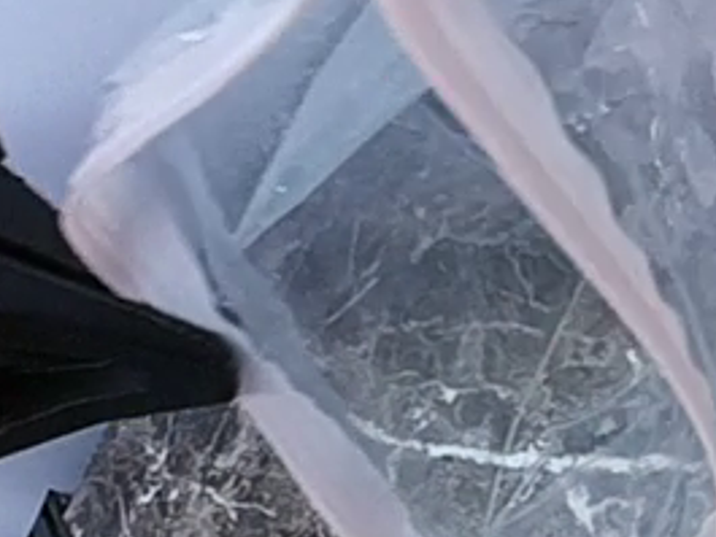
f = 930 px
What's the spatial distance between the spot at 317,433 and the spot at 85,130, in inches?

approx 23.0 inches

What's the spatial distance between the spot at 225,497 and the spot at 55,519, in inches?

approx 10.5 inches

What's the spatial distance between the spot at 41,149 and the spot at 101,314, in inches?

approx 22.8 inches

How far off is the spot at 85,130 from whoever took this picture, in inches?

The depth is 27.6 inches.

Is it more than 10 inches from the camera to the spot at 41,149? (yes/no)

Yes

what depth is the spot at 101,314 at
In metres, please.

Estimated at 0.154 metres.

